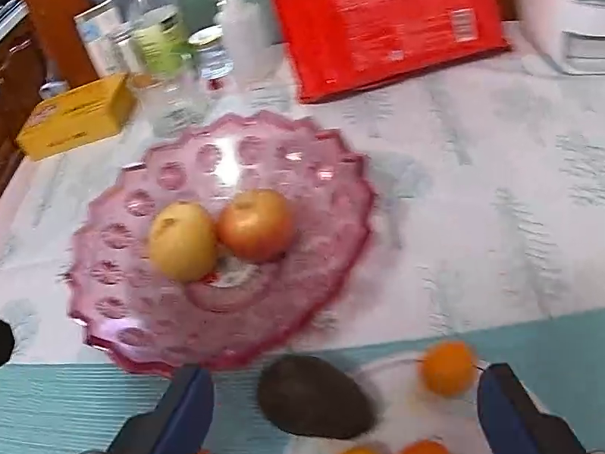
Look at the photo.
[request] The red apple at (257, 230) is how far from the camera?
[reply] The red apple at (257, 230) lies at roughly 14.7 inches from the camera.
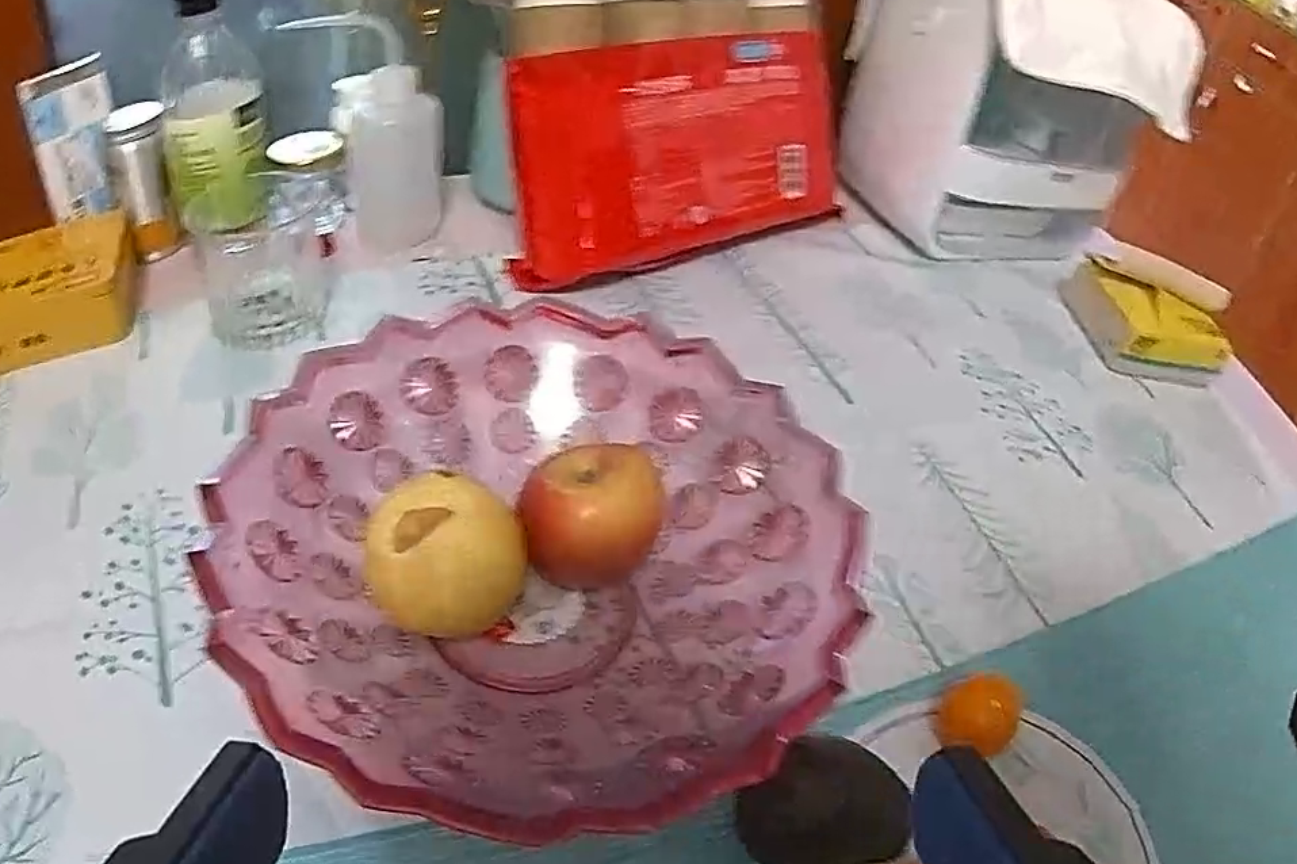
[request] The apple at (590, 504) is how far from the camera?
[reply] The apple at (590, 504) lies at roughly 13.9 inches from the camera.
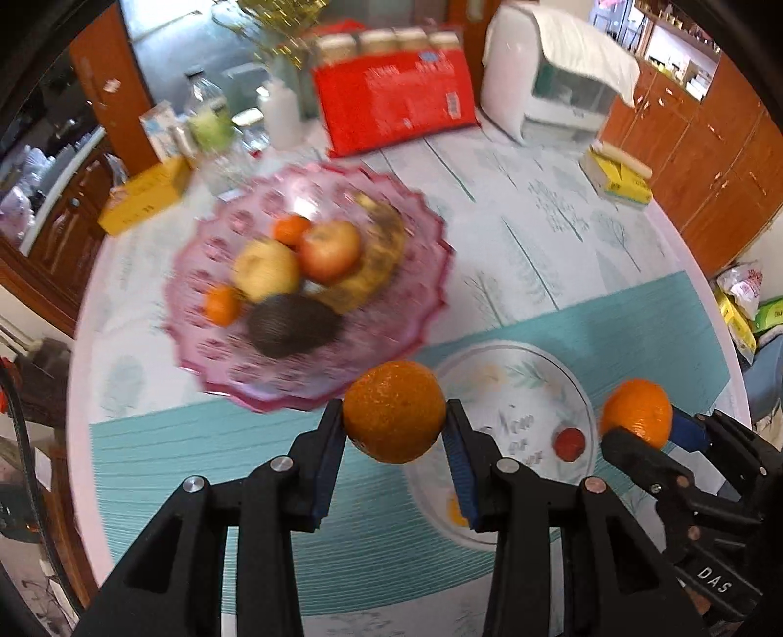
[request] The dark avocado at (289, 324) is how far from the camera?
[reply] The dark avocado at (289, 324) lies at roughly 9.0 inches from the camera.
